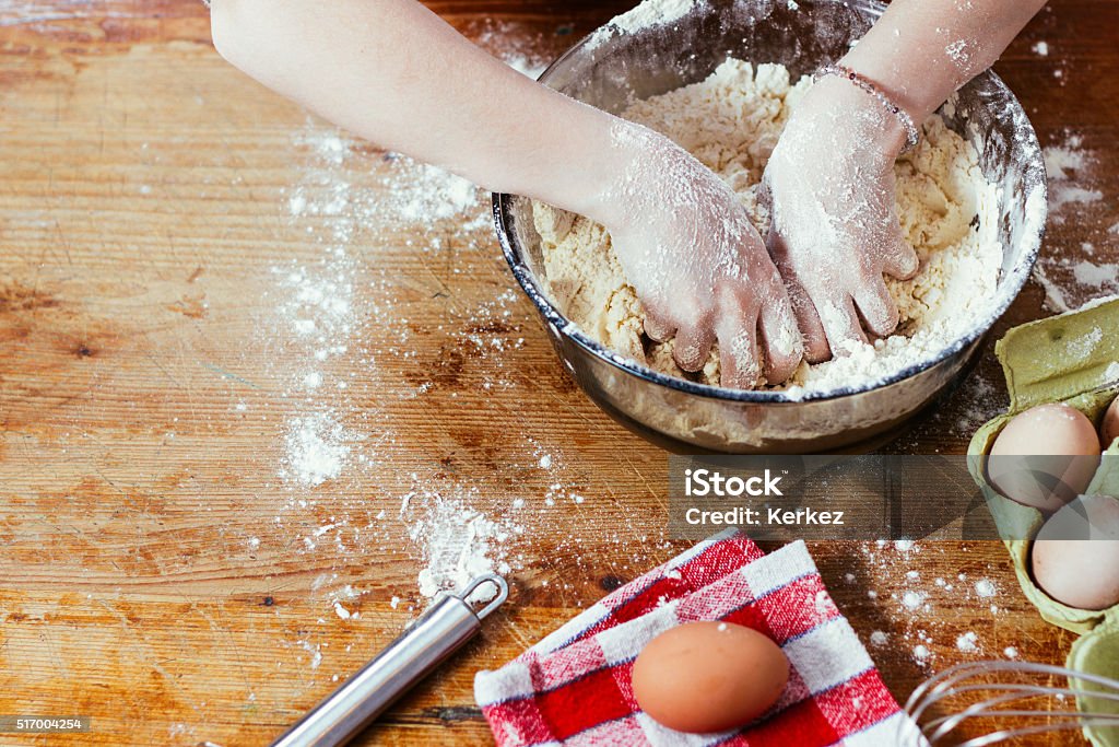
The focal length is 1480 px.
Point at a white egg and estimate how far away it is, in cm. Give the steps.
Pixel: (1044, 457)
Edge pixels: (993, 486), (1094, 427)
Size in the image = √((1094 − 993)² + (486 − 427)²) = 117 px
True size ≈ 4.5 cm
Distance from the camera = focal length × true size ÷ size in the image = 1480 × 4.5 ÷ 117 = 56.9 cm
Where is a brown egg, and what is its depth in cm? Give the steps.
Pixel: (708, 677)
Edge pixels: (634, 684), (788, 668)
Size in the image = √((788 − 634)² + (684 − 668)²) = 155 px
True size ≈ 5.7 cm
Distance from the camera = focal length × true size ÷ size in the image = 1480 × 5.7 ÷ 155 = 54.4 cm
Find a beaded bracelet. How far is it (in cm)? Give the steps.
Pixel: (878, 95)
Edge pixels: (831, 63), (920, 137)
Size in the image = √((920 − 831)² + (137 − 63)²) = 116 px
True size ≈ 4.7 cm
Distance from the camera = focal length × true size ÷ size in the image = 1480 × 4.7 ÷ 116 = 60.0 cm
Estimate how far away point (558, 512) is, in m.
0.620
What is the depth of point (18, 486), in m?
0.642
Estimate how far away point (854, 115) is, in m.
0.595
